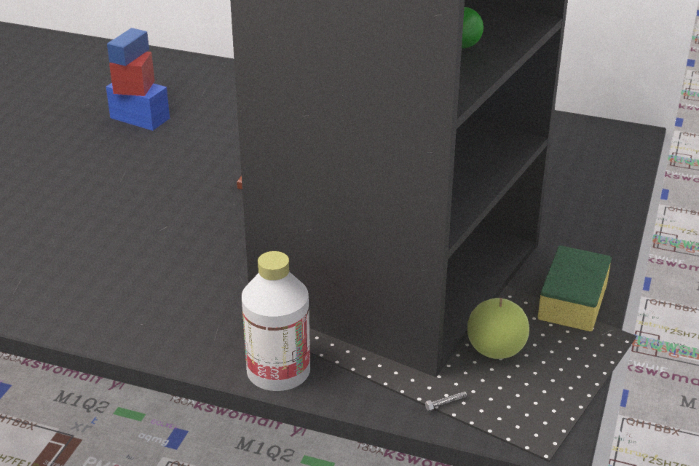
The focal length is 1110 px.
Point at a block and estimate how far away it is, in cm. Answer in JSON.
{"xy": [140, 107], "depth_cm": 155.1}
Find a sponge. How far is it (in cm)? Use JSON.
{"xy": [574, 288], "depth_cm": 119.9}
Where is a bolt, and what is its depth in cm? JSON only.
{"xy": [444, 400], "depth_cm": 110.4}
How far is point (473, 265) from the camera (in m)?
1.283
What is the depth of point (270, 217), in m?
1.150
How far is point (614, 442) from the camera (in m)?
2.100
